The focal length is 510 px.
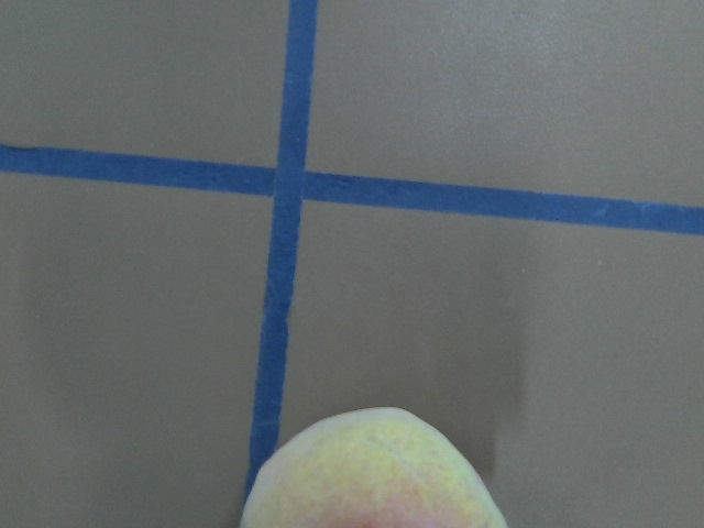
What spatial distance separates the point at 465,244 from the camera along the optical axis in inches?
6.94

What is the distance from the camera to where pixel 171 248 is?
0.176m

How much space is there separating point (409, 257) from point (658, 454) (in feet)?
0.360

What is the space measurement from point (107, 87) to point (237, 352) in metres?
0.103

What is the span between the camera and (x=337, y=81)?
17.7cm

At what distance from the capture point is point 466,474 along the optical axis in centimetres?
15.3

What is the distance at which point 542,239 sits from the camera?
0.176 metres

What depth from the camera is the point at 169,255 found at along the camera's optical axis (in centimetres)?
17.6

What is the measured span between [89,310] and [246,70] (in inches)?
3.92

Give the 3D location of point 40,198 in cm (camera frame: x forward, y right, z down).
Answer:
(17.6, -10.9, -2.2)

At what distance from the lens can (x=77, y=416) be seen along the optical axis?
0.571 ft

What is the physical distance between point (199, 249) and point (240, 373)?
45 millimetres

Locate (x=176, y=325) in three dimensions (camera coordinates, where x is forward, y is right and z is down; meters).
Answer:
(0.175, -0.061, 0.022)

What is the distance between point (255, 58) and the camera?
0.582ft

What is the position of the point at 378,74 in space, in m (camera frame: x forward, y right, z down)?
(0.177, 0.009, -0.066)

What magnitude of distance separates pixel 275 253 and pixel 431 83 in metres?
0.081

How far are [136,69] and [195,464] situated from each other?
13.8 centimetres

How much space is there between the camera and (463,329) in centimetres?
17.6
